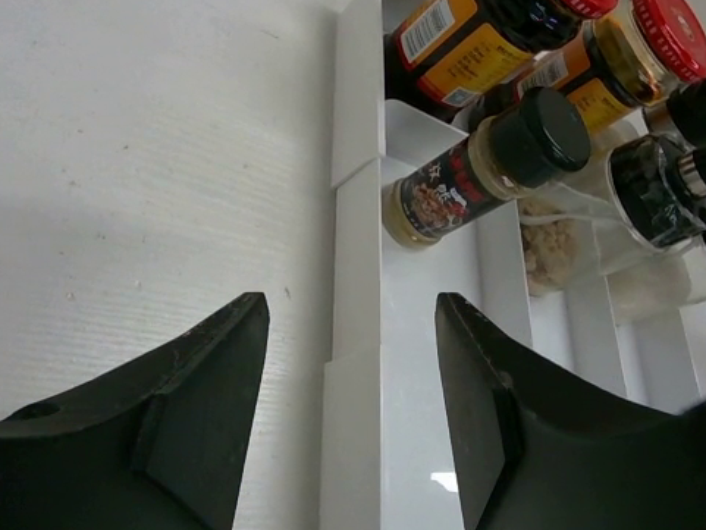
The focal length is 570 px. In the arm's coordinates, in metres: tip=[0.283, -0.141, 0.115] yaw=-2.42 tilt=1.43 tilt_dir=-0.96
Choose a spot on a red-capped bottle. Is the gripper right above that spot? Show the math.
Red-capped bottle: at (496, 8)
Where the gripper would land: (197, 388)
Error right in the image ≈ 0.071 m
Error up in the image ≈ 0.157 m
Image right, in the arm's axes = (cos(yaw), sin(yaw)) = (cos(-2.42), sin(-2.42)) = (-0.751, -0.661)
Image up, in the arm's axes = (-sin(yaw), cos(yaw)) = (0.661, -0.751)
Move = error right × image right + error up × image up = 0.071 × (-0.751, -0.661) + 0.157 × (0.661, -0.751) = (0.050, -0.165) m
Target = tip + move = (0.283, -0.141) + (0.050, -0.165) = (0.333, -0.306) m
Distance to move = √(0.050² + (-0.165)²) = 0.172 m
Lined up (within 0.02 m)? 0.172 ≥ 0.02, so no
